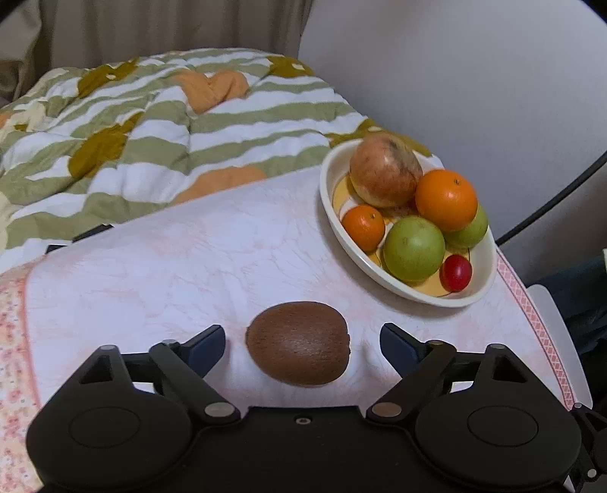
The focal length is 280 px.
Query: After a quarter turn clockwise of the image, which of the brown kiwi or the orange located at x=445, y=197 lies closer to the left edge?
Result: the brown kiwi
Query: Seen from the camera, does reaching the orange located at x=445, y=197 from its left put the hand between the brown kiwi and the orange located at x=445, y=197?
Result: yes
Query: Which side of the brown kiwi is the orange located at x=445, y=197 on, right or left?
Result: right
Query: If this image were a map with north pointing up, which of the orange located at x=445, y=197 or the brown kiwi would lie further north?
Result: the orange
